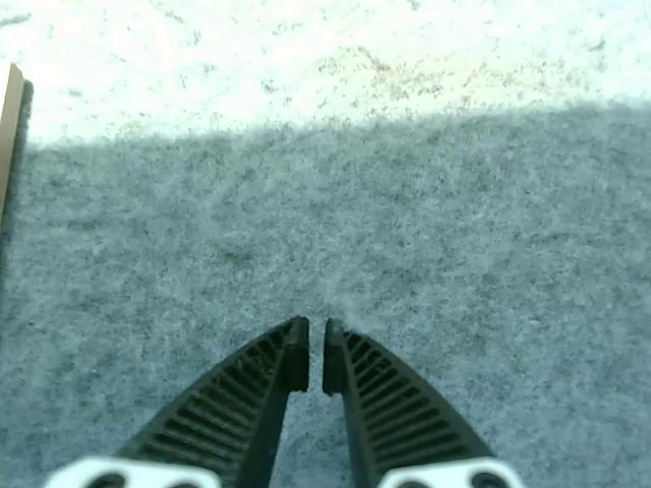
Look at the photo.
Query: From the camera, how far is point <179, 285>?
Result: Point <179, 285> sits about 15.4 cm away.
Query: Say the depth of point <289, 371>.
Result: Approximately 11.4 cm.
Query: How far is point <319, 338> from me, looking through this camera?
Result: 14.9 cm or so.
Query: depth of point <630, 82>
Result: 17.7 cm or so.
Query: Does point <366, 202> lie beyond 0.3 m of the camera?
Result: No
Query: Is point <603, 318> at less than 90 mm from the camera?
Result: No
